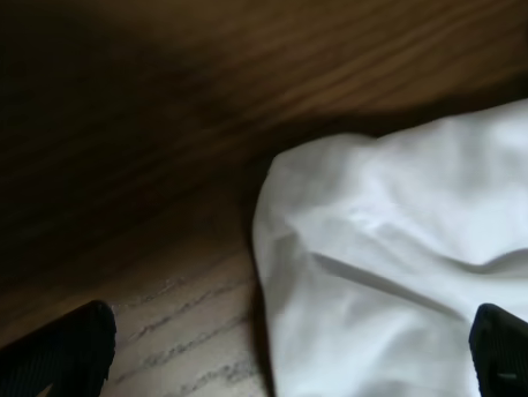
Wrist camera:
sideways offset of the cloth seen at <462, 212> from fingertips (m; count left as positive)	-0.078
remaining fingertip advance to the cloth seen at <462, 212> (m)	0.074
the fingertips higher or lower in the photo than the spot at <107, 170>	lower
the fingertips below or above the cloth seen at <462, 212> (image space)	below
